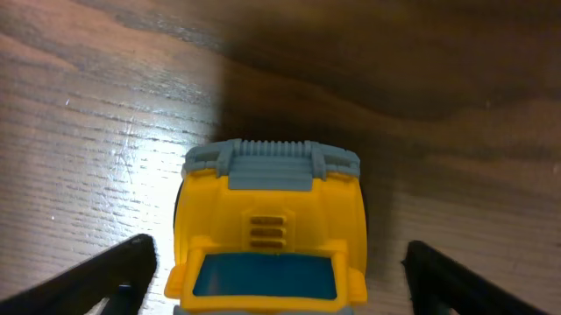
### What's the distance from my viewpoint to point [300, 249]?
Roughly 3in.

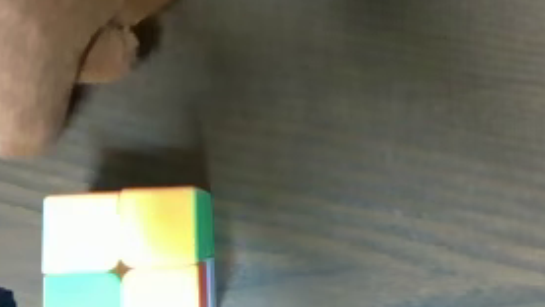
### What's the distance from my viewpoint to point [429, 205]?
Roughly 10in.

